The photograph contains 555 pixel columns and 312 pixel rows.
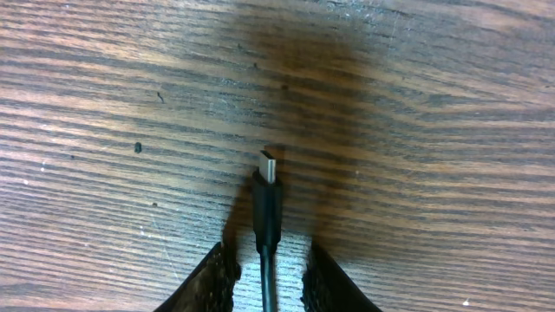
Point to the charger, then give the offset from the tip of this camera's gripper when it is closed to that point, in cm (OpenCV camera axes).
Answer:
(267, 217), offset (-0.2, -1.4, -0.3)

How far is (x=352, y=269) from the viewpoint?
10.0 cm

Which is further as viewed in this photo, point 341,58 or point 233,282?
point 233,282

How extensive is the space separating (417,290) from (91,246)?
0.407ft

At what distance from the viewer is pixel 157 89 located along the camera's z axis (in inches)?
3.52

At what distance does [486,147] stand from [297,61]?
62 mm

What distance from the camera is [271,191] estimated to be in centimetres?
8.8

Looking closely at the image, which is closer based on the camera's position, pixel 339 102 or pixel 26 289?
pixel 339 102

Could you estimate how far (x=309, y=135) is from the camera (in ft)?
0.29

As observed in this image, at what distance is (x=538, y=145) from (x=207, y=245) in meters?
0.11

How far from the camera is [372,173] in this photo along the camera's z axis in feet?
0.29

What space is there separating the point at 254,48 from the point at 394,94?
4.3 centimetres

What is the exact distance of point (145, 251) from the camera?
0.11 metres

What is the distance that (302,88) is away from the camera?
0.277ft

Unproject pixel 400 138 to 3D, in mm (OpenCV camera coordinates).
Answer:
(38, -5, 85)

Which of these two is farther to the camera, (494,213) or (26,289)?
(26,289)

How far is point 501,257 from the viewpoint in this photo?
0.09 m

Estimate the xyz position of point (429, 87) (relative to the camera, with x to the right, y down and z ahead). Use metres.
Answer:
(0.044, -0.019, 0.080)
